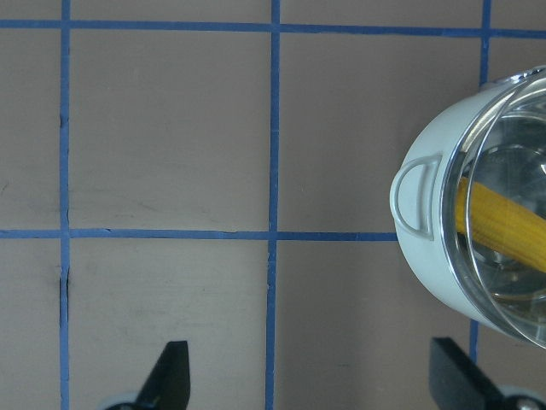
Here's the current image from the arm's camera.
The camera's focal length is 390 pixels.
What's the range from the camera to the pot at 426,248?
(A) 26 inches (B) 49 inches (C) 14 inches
C
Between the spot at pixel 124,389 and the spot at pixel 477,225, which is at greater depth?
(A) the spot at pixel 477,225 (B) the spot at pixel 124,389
B
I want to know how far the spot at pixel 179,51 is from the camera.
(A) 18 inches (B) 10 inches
A
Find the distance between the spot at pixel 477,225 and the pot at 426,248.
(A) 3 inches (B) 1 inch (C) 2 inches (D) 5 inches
A
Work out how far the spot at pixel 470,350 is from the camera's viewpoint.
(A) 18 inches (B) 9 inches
A
